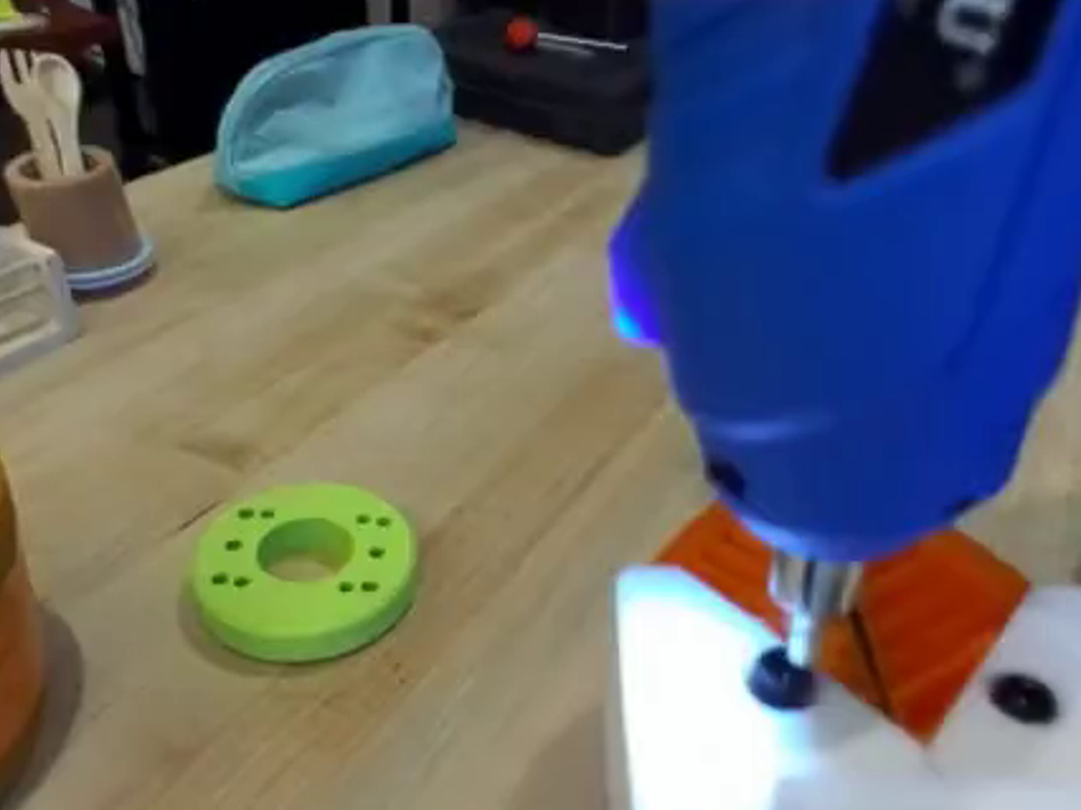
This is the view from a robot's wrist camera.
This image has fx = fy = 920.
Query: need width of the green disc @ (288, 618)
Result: approximately 85 mm
